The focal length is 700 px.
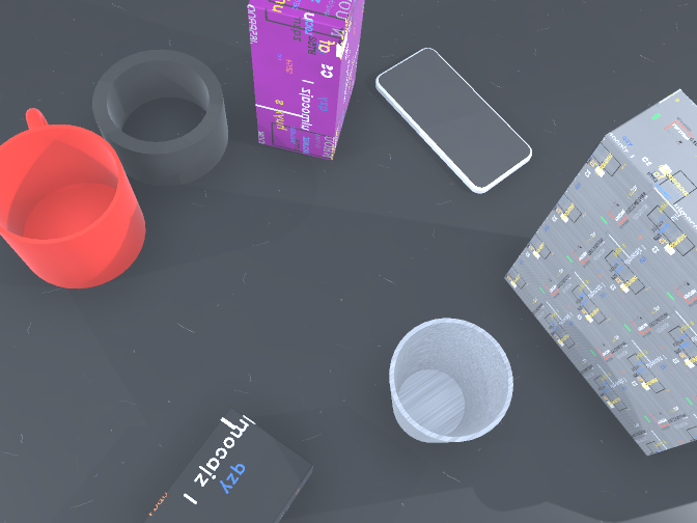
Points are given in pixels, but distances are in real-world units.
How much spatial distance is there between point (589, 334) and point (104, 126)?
15.28 inches

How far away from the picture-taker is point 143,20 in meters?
0.64

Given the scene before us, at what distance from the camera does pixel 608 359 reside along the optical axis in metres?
0.49

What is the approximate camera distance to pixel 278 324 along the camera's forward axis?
534 mm

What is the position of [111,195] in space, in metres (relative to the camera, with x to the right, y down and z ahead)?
(-0.186, -0.052, 0.562)

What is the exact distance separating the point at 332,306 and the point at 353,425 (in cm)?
9.2

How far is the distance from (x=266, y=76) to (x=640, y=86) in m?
0.36

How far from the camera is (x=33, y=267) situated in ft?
1.68

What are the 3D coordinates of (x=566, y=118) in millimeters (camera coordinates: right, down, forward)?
(198, -129, 629)

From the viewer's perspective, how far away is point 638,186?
373 millimetres

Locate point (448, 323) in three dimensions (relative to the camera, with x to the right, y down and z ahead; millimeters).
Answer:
(66, 41, 461)

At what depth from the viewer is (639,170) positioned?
1.200 feet

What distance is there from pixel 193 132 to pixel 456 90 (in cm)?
23.6

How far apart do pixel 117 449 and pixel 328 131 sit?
0.915ft

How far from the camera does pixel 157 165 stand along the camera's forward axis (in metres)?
0.54

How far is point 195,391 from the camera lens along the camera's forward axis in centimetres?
50.9

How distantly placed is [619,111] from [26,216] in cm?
51.3

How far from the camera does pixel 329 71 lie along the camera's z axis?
0.49 metres
